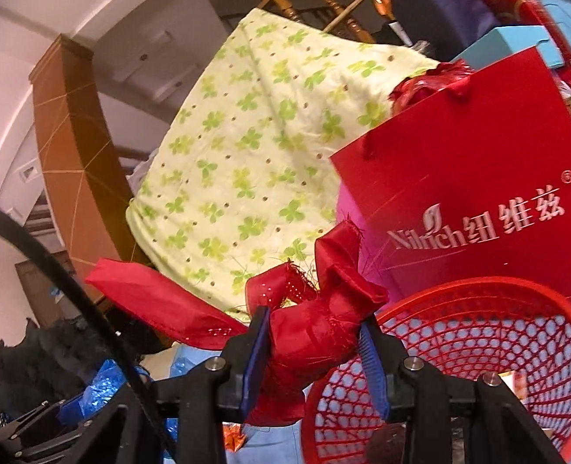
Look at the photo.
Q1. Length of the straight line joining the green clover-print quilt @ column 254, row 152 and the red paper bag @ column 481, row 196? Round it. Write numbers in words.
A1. one hundred four centimetres

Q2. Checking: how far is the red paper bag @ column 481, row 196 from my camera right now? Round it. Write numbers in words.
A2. twenty-three centimetres

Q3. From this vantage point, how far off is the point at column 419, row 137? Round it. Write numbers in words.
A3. twenty-four centimetres

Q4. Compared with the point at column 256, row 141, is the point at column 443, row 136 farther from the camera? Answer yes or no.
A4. no

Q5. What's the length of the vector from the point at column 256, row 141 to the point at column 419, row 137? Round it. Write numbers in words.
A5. one hundred centimetres

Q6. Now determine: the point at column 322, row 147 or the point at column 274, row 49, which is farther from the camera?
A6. the point at column 274, row 49

